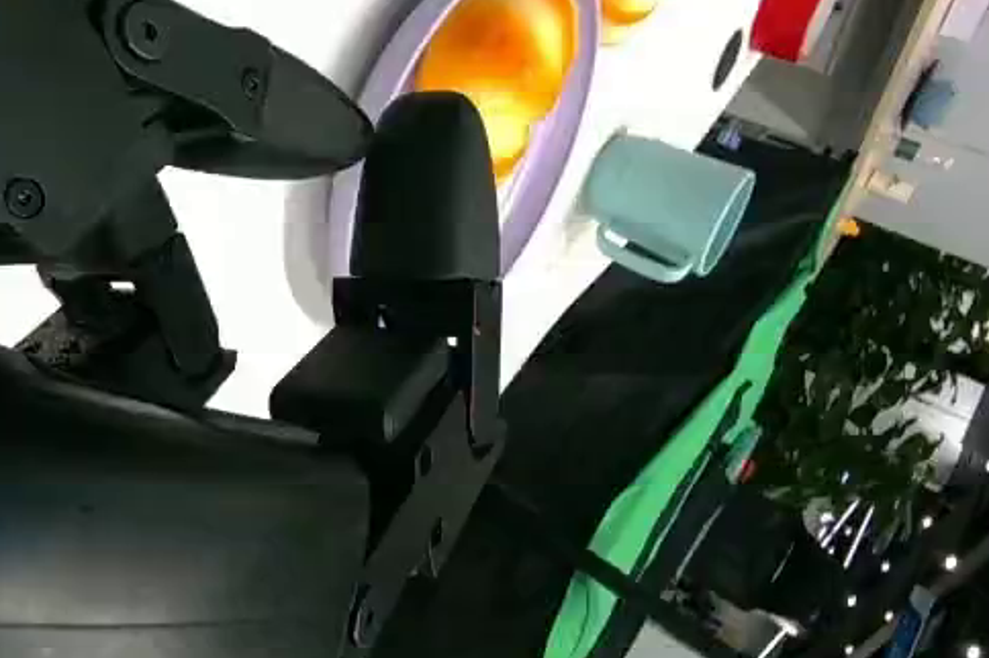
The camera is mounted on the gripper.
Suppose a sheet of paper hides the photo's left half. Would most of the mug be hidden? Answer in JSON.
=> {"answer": "no"}
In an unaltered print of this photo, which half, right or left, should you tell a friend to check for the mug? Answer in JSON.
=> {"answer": "right"}
